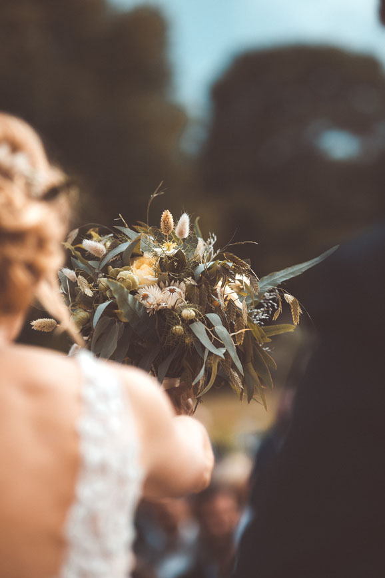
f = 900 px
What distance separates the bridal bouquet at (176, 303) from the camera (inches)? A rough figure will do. Its depth is about 48 inches.
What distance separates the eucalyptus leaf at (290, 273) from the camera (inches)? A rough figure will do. Its depth is about 49 inches.
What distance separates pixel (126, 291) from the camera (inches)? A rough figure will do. Its depth is about 47 inches.
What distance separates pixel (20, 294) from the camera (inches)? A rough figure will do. Its depth is about 37 inches.
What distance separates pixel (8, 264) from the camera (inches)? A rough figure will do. Its depth is about 36 inches.
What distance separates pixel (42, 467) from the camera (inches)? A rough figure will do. Its depth is about 36 inches.
